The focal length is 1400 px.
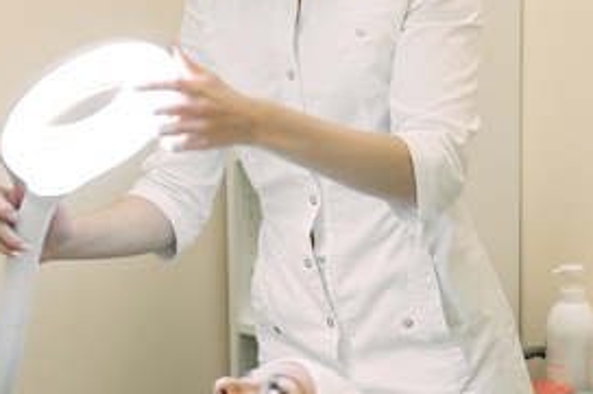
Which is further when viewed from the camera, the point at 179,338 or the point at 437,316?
the point at 179,338

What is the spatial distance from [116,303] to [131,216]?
676mm

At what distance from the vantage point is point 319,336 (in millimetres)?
1973

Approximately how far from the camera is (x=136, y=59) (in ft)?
5.07

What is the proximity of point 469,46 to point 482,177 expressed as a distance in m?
0.86

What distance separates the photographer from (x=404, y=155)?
5.72 ft

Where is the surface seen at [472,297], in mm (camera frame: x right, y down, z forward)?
(246, 141, 1951)

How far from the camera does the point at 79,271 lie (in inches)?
101

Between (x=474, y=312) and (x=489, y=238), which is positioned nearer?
(x=474, y=312)

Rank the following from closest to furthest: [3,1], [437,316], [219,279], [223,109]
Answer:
[223,109] → [437,316] → [3,1] → [219,279]

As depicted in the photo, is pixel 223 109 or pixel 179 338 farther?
pixel 179 338

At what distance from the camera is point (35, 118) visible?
154cm

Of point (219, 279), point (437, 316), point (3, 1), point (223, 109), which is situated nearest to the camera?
point (223, 109)

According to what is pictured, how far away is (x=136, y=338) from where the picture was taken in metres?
2.69

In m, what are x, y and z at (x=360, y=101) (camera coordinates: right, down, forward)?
(0.09, -0.13, 1.93)

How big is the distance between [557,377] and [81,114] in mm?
1353

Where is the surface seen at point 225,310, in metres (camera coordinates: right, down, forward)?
(-0.14, 0.23, 2.87)

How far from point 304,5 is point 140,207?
0.37 metres

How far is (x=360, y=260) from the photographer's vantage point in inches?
77.2

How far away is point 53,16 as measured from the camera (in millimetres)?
2503

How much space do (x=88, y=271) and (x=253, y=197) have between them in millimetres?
354

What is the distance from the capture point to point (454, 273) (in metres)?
1.94

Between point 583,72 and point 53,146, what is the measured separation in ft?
4.74
